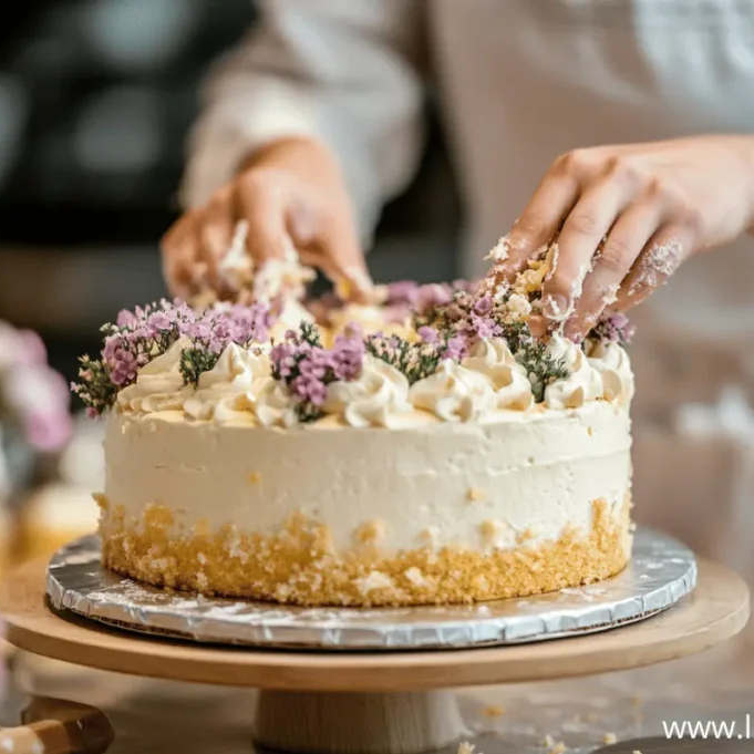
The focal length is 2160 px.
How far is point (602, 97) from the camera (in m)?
1.17
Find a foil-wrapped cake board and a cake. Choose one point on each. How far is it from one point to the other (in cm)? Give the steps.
Foil-wrapped cake board: at (377, 623), depth ≈ 82.7 cm
Cake: at (365, 446), depth ≈ 86.9 cm
Gap in the image plane ≈ 6.7 cm
Depth gap = 86.9 − 82.7 = 4.2 cm
Total distance = √(gap in the image plane² + depth gap²) = √(6.7² + 4.2²) = 7.9 cm
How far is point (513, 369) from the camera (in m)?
0.89
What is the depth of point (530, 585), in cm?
89.0
